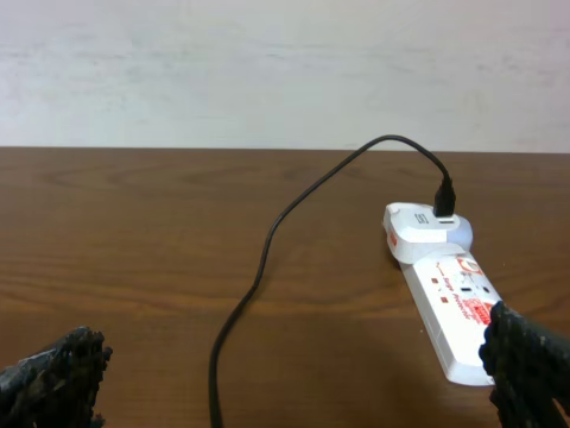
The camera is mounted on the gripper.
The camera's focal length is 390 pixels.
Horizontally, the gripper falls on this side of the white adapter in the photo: left
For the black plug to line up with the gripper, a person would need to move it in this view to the left.
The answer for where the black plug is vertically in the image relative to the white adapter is up.
